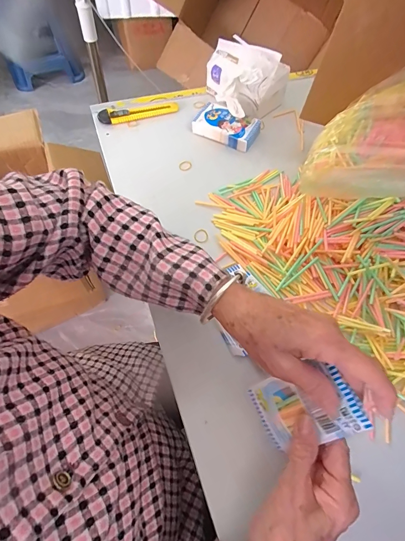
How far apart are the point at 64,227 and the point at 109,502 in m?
0.220

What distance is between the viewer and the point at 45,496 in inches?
7.69

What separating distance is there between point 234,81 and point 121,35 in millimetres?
1464

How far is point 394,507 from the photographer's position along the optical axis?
0.987ft

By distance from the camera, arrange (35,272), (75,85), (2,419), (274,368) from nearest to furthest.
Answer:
(2,419) → (274,368) → (35,272) → (75,85)

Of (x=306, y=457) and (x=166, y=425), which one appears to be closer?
(x=306, y=457)

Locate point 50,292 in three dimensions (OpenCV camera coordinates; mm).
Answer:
(-366, 54, 753)

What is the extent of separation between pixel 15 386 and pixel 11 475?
0.062 m

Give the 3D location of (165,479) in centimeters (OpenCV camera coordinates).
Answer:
(-4.4, 24.3, 36.6)

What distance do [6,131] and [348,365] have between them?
85.1cm

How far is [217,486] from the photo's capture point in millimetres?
297

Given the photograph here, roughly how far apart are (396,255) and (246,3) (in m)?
1.053

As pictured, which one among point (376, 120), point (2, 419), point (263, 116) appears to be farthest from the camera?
point (263, 116)

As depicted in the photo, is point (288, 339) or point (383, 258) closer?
point (288, 339)

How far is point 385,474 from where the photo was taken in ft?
1.035

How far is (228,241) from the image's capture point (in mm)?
448

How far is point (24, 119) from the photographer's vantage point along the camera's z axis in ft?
2.400

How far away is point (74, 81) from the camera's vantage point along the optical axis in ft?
5.587

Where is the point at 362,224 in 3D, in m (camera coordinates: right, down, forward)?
(0.209, -0.060, 0.410)

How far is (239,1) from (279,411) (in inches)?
48.43

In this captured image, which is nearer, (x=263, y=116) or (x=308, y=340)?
(x=308, y=340)

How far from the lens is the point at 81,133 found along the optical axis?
5.151ft

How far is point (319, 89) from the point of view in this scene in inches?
20.18
